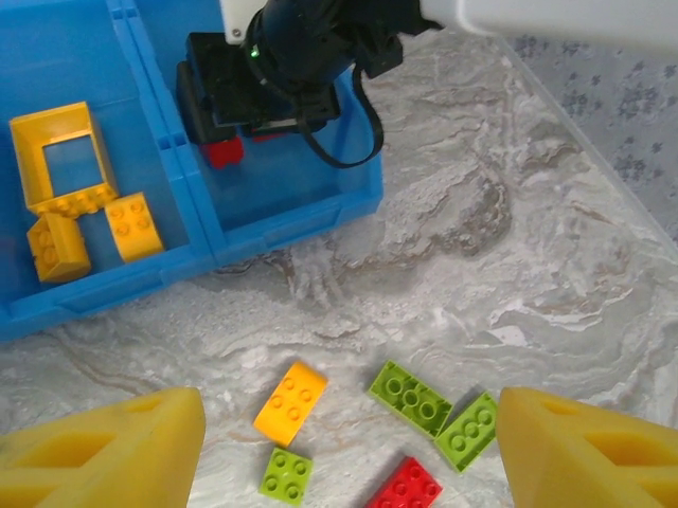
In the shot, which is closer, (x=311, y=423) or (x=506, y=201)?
(x=311, y=423)

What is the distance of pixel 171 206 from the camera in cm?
38.8

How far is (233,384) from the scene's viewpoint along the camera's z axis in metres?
0.337

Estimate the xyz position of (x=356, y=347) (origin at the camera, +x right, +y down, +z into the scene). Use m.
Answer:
(0.011, 0.081, 0.364)

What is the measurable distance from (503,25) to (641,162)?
1.681 feet

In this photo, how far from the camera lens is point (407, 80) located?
0.503 meters

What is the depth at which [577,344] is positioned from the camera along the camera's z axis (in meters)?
0.394

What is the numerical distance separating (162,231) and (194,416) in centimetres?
32.3

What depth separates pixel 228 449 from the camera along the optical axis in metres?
0.318

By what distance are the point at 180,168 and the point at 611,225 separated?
0.446 metres

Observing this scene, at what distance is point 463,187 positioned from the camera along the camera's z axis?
0.450 metres

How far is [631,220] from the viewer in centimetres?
46.4

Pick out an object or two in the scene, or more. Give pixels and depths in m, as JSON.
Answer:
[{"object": "orange brick", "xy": [290, 402], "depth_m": 0.320}]

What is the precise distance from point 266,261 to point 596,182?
38.9 centimetres

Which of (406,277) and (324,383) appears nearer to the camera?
(324,383)

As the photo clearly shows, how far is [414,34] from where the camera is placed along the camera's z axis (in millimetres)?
159

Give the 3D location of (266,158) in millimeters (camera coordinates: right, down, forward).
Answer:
(-79, -99, 425)

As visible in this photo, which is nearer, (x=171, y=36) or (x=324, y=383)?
(x=324, y=383)
